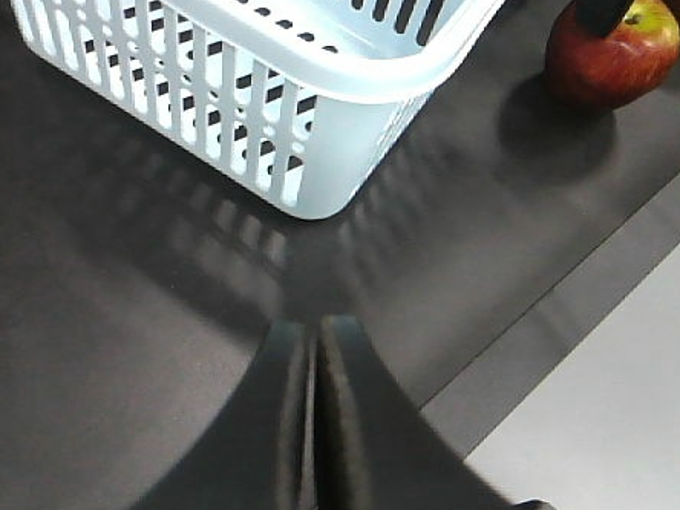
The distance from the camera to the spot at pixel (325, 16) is 48 centimetres.
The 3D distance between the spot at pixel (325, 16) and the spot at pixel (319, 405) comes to 42 centimetres.
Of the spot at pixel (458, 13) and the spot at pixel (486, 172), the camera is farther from the spot at pixel (486, 172).
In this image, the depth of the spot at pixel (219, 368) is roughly 37 centimetres.
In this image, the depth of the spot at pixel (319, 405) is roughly 11 centimetres.
